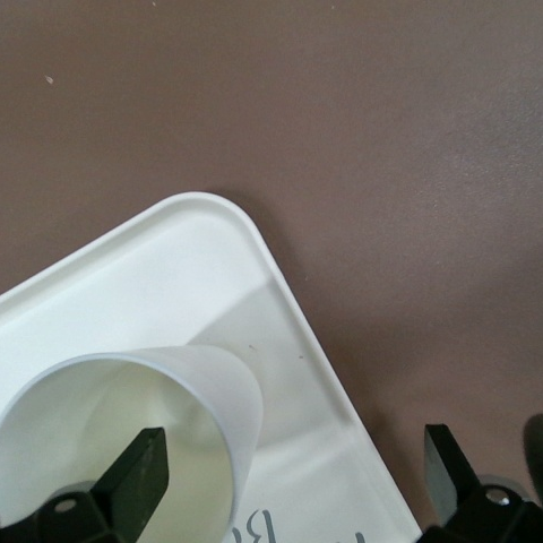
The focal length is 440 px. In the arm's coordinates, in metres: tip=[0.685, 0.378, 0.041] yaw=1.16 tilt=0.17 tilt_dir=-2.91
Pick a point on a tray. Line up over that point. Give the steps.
Tray: pixel (183, 274)
Spot straight below the gripper: (309, 403)
Gap right in the image: about -0.059 m
Gap up in the image: about 0.061 m
Image right, in the arm's axes = (cos(yaw), sin(yaw)) = (cos(1.16), sin(1.16)) = (0.399, 0.917)
Image up, in the arm's axes = (-sin(yaw), cos(yaw)) = (-0.917, 0.399)
Move = gap right * image right + gap up * image up = -0.059 * (0.399, 0.917) + 0.061 * (-0.917, 0.399) = (-0.079, -0.030) m
Goal = tip + move = (0.685, 0.378) + (-0.079, -0.030) = (0.606, 0.348) m
Length of the move = sqrt((-0.079)^2 + (-0.030)^2) = 0.085 m
Lined up before moving (within 0.02 m)? 0.085 >= 0.02, so no
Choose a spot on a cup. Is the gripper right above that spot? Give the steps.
Cup: pixel (78, 413)
Spot straight below the gripper: (309, 403)
Gap right in the image: about -0.084 m
Gap up in the image: about 0.007 m, after correcting for the viewing angle (in raw pixels, the point is below the landing spot)
Image right, in the arm's axes = (cos(yaw), sin(yaw)) = (cos(1.16), sin(1.16)) = (0.399, 0.917)
Image up, in the arm's axes = (-sin(yaw), cos(yaw)) = (-0.917, 0.399)
Move = gap right * image right + gap up * image up = -0.084 * (0.399, 0.917) + 0.007 * (-0.917, 0.399) = (-0.040, -0.074) m
Goal = tip + move = (0.685, 0.378) + (-0.040, -0.074) = (0.645, 0.304) m
Length of the move = sqrt((-0.040)^2 + (-0.074)^2) = 0.084 m
Lined up (within 0.02 m)? 0.084 >= 0.02, so no
